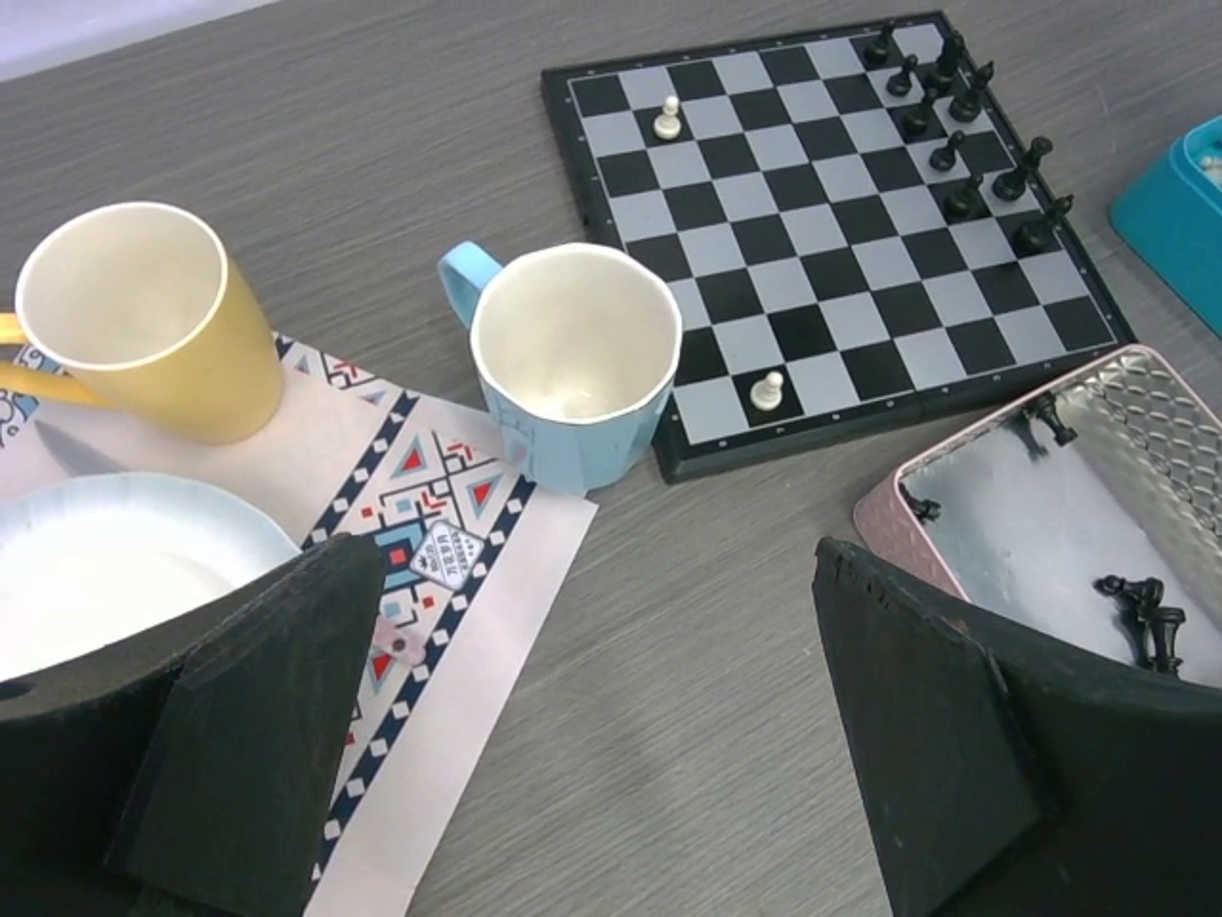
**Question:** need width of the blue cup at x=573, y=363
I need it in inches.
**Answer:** 3.3

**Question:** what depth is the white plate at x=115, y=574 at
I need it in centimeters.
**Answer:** 33.8

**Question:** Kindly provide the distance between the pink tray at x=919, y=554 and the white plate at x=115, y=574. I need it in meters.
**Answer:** 0.367

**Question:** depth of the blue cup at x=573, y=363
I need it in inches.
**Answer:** 14.8

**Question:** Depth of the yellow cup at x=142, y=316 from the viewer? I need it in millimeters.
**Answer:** 351

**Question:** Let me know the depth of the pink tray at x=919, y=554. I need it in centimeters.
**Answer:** 34.3

